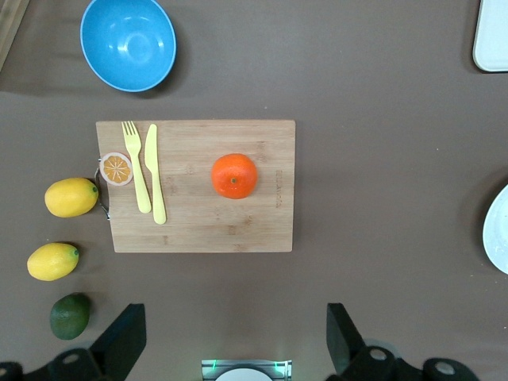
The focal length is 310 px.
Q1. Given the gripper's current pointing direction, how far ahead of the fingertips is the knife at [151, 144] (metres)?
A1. About 0.357 m, forward only.

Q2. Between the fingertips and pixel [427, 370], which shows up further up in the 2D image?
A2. In the 2D image, the fingertips appear further up.

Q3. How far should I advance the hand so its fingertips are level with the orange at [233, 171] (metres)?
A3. About 0.315 m along the axis.

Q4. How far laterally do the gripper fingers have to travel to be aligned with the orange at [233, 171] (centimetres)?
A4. Something like 2.5 cm left.

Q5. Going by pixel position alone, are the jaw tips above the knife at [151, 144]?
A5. No.

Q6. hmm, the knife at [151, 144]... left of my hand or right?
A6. Left, I think.

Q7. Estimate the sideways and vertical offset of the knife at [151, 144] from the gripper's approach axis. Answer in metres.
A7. Move the gripper 0.165 m left and 0.113 m up.

